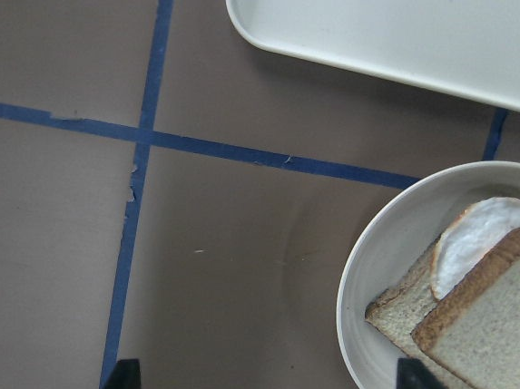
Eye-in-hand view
Relative to the bread at (x=470, y=333), which way, right or left in the camera view, is the gripper's sideways misalignment?
=> Left
If I push the bread at (x=470, y=333) from its left side, will it move toward the centre or away from the centre of the photo?
=> Away from the centre
If you rotated this photo by 180 degrees, would the fried egg at (x=488, y=219) be the higher of the two, compared with the bread at (x=470, y=333)?
=> No
